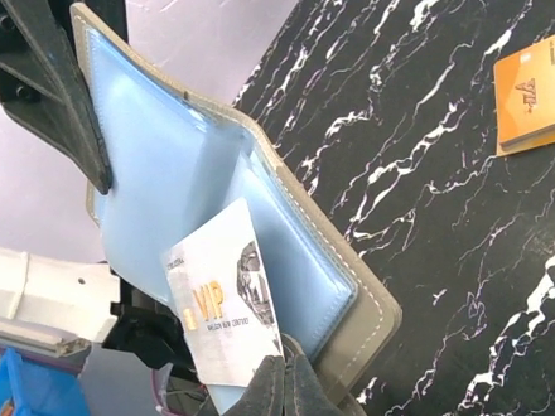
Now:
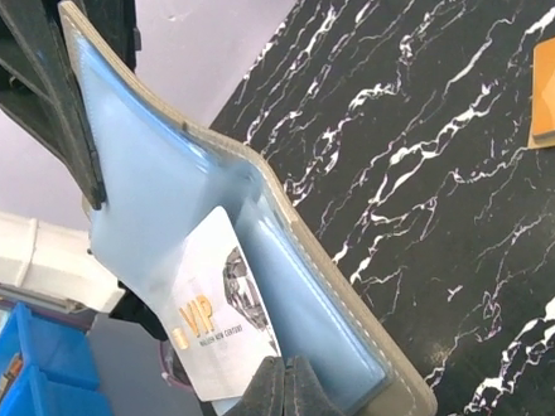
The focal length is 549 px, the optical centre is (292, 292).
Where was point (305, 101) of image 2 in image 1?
[283, 134]
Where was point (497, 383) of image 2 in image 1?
[487, 378]
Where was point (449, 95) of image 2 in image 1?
[419, 115]
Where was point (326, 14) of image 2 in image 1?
[298, 54]
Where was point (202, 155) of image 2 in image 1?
[201, 119]
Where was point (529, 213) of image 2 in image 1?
[503, 215]
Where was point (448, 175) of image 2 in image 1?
[424, 188]
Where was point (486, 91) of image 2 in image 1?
[453, 108]
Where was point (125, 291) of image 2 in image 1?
[119, 313]
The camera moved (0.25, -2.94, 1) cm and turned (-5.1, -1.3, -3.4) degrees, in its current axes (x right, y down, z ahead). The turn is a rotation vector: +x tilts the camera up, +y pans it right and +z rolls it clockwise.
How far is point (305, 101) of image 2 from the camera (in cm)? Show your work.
In image 1: (283, 134)
Lens distortion: small
Corrected for the turn = (283, 134) rotated by (5.1, 1.3, 3.4) degrees = (307, 80)
Disparity in y = 80 - 101 = -21 px
Pixels from centre = 80 - 292 = -212 px
Depth = (focal length × move down - pixels from centre × move ahead) / disparity = (549 × (-2.94) - (-212) × 1) / (-21) = (-1614.06 - (-212)) / (-21) = -1402.06 / (-21) = 66.8 cm
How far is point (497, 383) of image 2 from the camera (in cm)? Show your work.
In image 1: (487, 378)
Lens distortion: small
Corrected for the turn = (487, 378) rotated by (5.1, 1.3, 3.4) degrees = (495, 341)
Disparity in y = 341 - 383 = -42 px
Pixels from centre = 341 - 292 = 49 px
Depth = (focal length × move down - pixels from centre × move ahead) / disparity = (549 × (-2.94) - 49 × 1) / (-42) = (-1614.06 - 49) / (-42) = -1663.06 / (-42) = 39.6 cm
